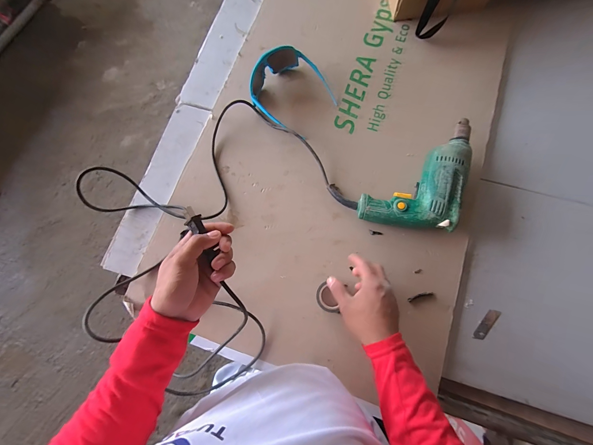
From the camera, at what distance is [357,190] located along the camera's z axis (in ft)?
1.702

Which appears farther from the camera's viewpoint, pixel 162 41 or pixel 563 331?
pixel 162 41

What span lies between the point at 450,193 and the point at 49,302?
1726 millimetres

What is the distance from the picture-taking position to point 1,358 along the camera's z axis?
1.236 m

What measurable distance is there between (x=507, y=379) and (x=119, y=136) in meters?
1.811

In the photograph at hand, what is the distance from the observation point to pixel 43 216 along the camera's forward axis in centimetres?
139.8

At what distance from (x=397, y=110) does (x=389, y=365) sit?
471 mm

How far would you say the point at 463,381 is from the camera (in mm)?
445

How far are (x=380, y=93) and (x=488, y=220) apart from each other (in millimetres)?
326

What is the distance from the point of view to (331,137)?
21.51 inches

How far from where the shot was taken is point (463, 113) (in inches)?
21.65

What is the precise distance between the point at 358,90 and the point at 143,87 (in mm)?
1499

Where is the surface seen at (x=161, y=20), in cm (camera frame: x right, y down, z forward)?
(-81.5, -121.6, 164.0)

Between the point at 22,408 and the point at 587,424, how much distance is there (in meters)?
1.908

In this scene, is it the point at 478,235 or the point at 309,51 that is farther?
the point at 309,51

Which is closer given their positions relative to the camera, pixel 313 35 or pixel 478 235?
pixel 478 235

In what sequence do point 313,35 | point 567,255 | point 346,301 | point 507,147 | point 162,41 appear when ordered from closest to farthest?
point 346,301 < point 567,255 < point 507,147 < point 313,35 < point 162,41

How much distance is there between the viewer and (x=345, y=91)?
57.0 centimetres

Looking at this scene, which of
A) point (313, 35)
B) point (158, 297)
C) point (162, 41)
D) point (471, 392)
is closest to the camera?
point (158, 297)

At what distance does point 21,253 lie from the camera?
135.9 cm

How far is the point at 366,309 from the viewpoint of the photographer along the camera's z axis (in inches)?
14.67

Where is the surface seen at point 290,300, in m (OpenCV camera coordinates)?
(-0.011, 0.138, 0.481)

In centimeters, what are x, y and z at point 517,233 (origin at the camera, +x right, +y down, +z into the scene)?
(40.2, 2.0, 49.8)
